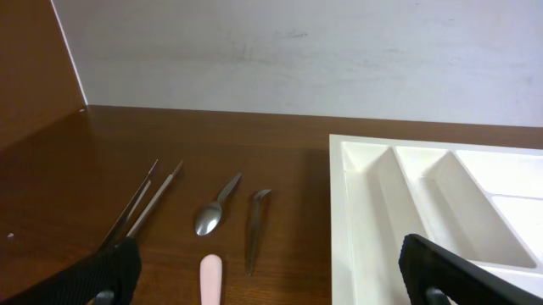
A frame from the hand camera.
fingertips → the spoon @ [208, 219]: 25.6 cm.
